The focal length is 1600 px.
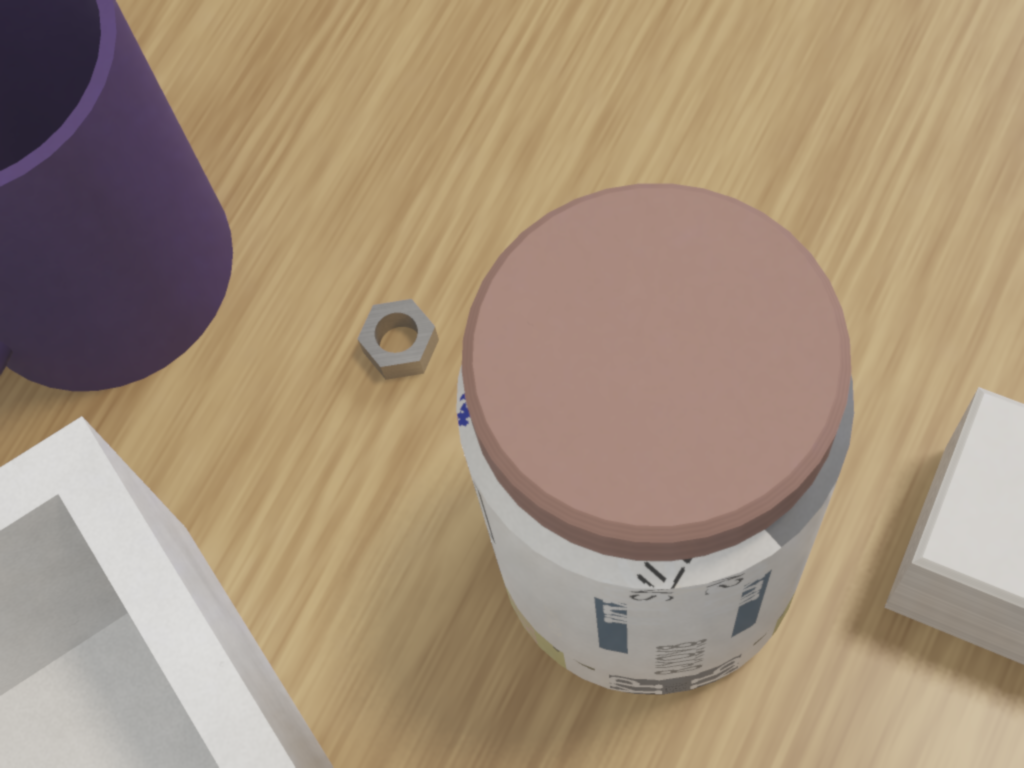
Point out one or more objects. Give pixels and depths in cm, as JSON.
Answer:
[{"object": "nut", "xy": [393, 319], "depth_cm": 38.2}]

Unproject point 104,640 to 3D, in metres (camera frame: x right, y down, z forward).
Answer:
(-0.091, 0.058, 0.360)

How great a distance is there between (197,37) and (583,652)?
0.201 meters

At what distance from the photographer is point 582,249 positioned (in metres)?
0.259

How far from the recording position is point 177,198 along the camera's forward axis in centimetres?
35.0

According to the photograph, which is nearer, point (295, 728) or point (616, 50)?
point (295, 728)

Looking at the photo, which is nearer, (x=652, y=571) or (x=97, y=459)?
(x=652, y=571)

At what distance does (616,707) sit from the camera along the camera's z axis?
1.146 feet

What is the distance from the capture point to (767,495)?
9.53 inches

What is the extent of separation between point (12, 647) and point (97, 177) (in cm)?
10.3

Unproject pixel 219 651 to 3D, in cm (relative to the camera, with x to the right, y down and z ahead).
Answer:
(-5.2, 4.7, 28.3)

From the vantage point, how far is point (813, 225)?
0.388 metres

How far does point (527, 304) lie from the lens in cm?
25.6

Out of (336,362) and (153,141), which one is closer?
(153,141)

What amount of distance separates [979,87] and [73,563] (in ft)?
0.800

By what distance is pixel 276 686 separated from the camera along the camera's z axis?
0.339 m

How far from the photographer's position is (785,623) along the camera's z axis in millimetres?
353

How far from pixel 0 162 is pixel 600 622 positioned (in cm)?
20.1
